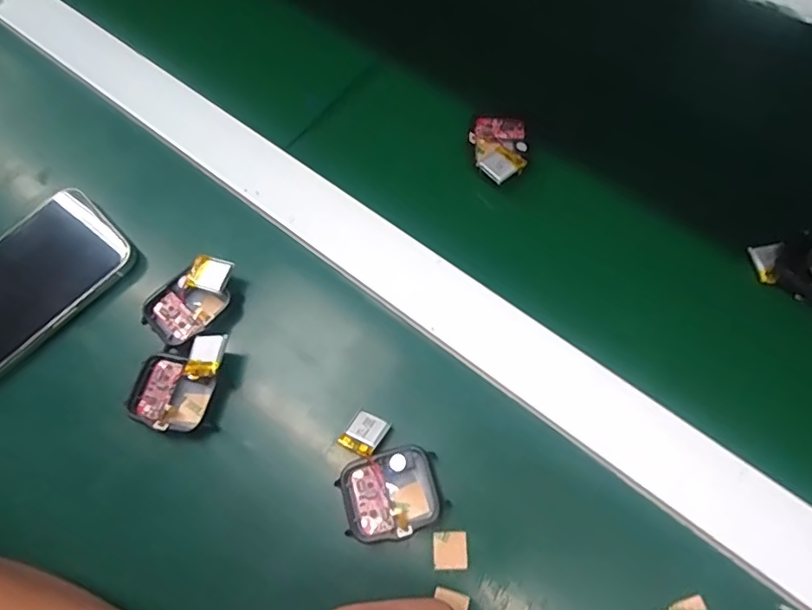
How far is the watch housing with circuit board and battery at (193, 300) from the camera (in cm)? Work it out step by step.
Endpoints: (154, 331), (234, 264)
Real size ≈ 5.7 cm
Size in the image = √((234 - 154)² + (331 - 264)²) = 104 px
Focal length ≈ 540 px
Depth = focal length · real size / size in the image = 540 · 5.7 / 104 = 29.6 cm
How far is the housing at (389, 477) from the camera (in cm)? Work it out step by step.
Endpoints: (366, 411), (366, 544)
Real size ≈ 6.3 cm
Size in the image = 544 - 411 = 133 px
Depth = focal length · real size / size in the image = 540 · 6.3 / 133 = 25.6 cm
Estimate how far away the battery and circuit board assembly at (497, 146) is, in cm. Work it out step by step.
Endpoints: (498, 117), (498, 185)
Real size ≈ 4.1 cm
Size in the image = 185 - 117 = 68 px
Depth = focal length · real size / size in the image = 540 · 4.1 / 68 = 32.6 cm
